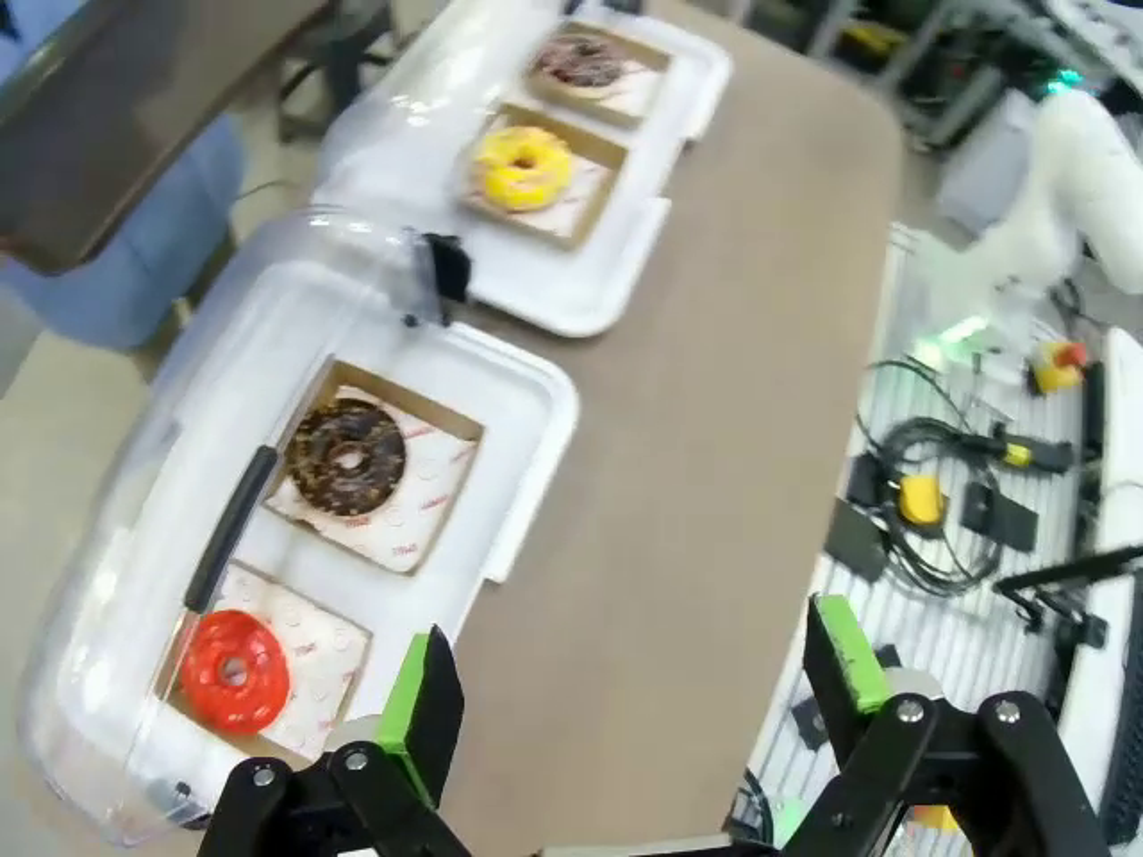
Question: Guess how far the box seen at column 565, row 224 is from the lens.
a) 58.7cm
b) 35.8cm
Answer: a)

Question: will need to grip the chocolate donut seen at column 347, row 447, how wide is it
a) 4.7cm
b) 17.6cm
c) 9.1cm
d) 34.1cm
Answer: c)

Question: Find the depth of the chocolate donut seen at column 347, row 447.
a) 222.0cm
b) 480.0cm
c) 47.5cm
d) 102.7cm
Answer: c)

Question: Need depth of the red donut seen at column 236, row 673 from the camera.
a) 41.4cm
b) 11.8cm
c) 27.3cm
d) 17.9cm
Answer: a)

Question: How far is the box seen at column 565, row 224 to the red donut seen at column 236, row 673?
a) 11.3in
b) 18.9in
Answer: b)

